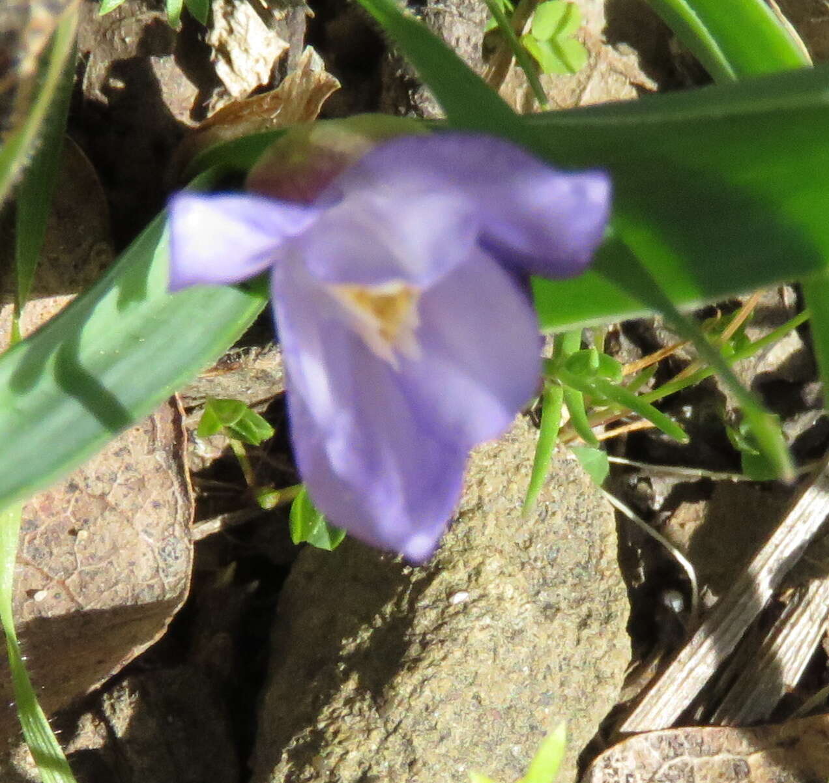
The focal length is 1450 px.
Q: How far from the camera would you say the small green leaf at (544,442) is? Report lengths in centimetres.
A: 10.2 centimetres
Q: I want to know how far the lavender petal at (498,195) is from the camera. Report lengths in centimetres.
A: 6.6 centimetres
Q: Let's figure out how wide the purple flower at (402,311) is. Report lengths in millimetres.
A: 20 millimetres
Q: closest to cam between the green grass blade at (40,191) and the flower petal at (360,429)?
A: The flower petal
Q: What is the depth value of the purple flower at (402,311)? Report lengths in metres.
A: 0.076 metres
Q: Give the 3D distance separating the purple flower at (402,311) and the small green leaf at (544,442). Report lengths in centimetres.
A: 2.9 centimetres
